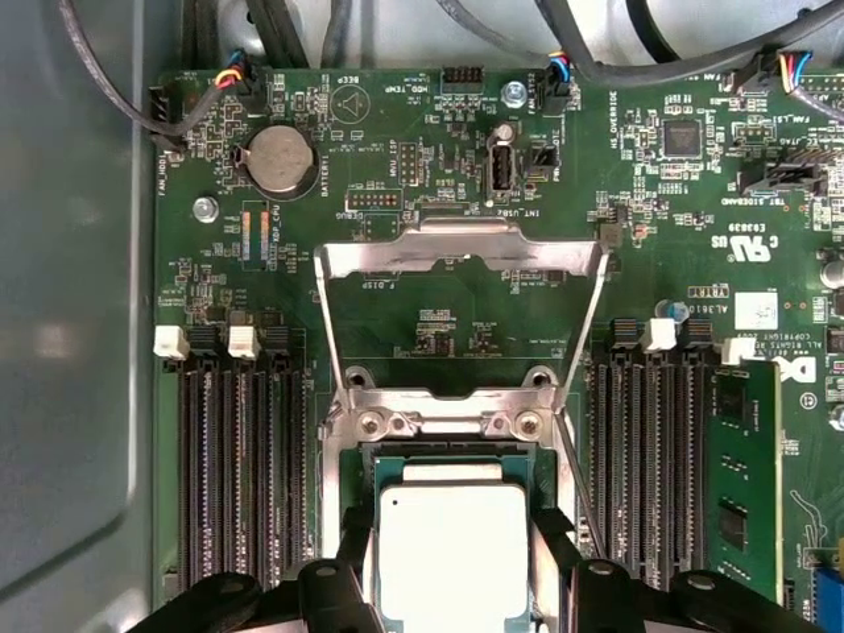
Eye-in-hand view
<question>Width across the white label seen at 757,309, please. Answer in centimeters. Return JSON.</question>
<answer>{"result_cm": 1.3}</answer>
